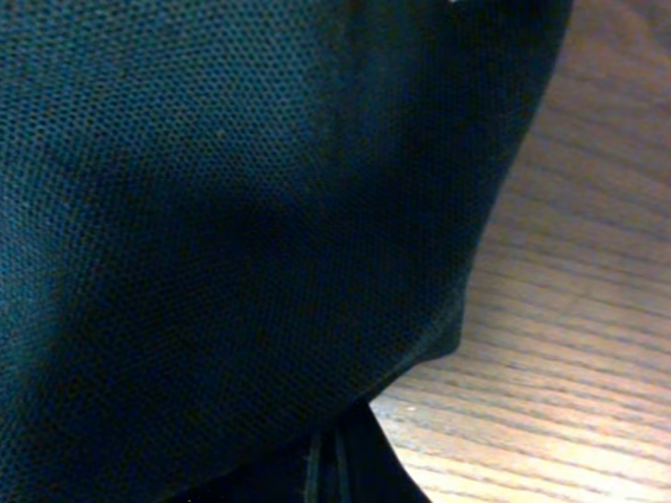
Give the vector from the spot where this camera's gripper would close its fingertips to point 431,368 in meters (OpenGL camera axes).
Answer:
(0.024, 0.008, -0.008)

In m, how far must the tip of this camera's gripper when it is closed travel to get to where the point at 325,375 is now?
0.028

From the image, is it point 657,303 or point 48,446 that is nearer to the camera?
point 48,446

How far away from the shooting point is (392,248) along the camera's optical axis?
3.05 inches

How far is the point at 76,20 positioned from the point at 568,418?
0.418 feet

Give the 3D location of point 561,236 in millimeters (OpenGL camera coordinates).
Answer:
(48, 3, -97)

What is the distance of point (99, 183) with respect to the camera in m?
0.067

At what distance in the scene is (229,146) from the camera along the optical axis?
0.071 metres

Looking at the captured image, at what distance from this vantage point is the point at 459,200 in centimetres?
7.9

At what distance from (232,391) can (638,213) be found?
0.294ft

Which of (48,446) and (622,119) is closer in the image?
(48,446)

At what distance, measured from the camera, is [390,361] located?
0.246ft

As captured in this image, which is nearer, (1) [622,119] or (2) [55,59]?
(2) [55,59]

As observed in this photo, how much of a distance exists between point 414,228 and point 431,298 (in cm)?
1.2

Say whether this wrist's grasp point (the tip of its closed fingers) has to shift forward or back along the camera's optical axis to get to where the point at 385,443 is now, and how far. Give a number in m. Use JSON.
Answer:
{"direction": "back", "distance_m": 0.028}

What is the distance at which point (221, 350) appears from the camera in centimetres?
7.0

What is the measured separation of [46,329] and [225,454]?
33 mm

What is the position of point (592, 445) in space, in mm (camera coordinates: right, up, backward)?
(63, -48, -112)

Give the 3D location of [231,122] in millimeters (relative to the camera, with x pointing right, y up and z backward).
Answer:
(-16, 20, -70)

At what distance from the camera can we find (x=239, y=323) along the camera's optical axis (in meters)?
0.071

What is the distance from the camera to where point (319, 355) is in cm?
7.1

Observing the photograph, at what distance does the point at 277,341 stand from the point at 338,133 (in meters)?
0.035

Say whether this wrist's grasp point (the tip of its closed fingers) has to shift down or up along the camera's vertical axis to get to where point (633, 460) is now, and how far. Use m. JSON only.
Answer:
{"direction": "down", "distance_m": 0.018}

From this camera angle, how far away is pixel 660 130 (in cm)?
9.2

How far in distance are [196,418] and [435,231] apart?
1.92 inches
